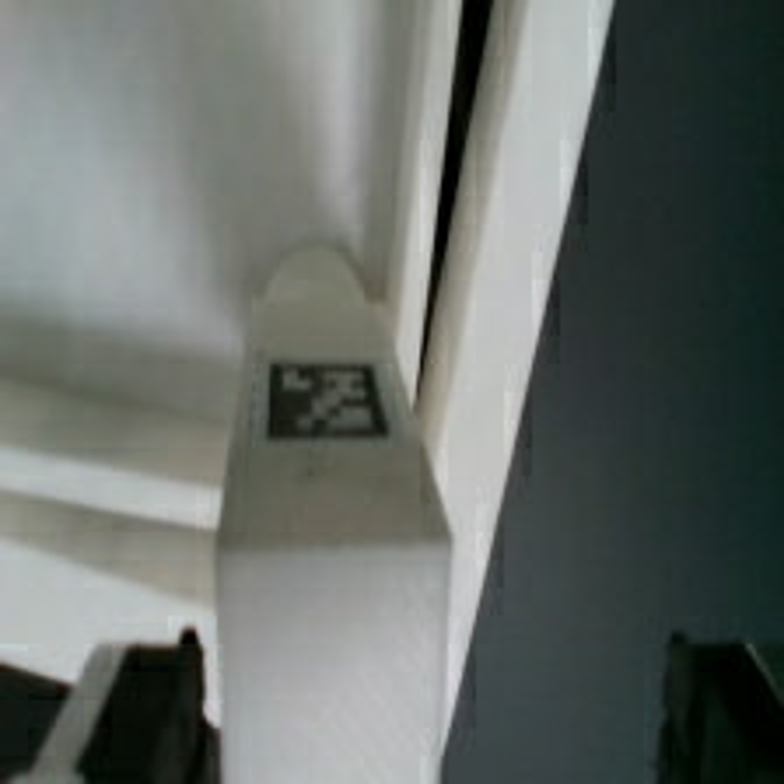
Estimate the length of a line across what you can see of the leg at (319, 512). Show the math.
Actual span ≈ 3.1 cm
Edge pixels: (222, 512), (442, 512)
Apparent span = 442 - 222 = 220 px
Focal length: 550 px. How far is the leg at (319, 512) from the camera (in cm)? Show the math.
Depth = focal length · actual span / apparent span = 550 · 3.1 / 220 = 7.8 cm
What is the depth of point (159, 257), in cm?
15.3
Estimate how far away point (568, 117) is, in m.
0.138
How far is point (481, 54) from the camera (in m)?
0.158
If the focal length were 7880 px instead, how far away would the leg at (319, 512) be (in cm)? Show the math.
Depth = focal length · actual span / apparent span = 7880 · 3.1 / 220 = 111.0 cm
